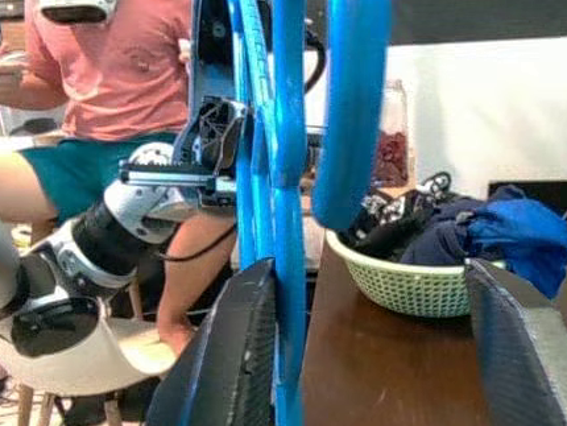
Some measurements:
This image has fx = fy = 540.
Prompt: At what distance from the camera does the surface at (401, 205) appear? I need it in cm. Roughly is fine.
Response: 73 centimetres.

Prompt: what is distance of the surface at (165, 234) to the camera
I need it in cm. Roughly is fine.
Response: 41 centimetres.

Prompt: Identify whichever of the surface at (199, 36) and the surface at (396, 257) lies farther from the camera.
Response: The surface at (396, 257).

